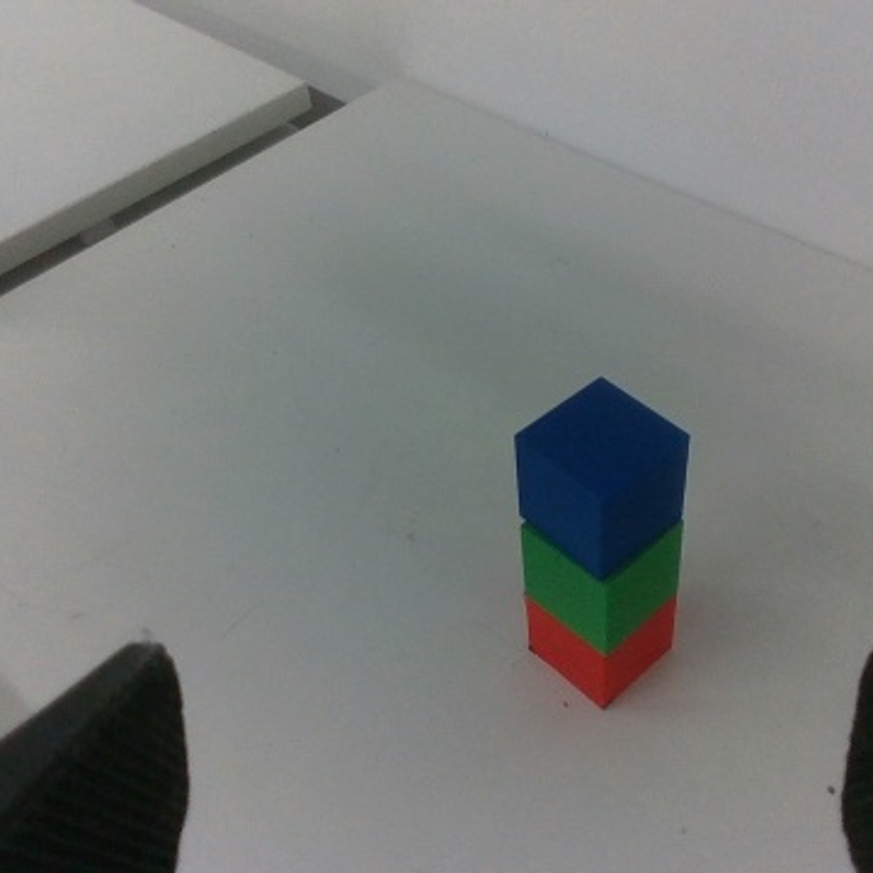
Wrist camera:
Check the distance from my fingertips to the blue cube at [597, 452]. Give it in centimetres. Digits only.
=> 30.9
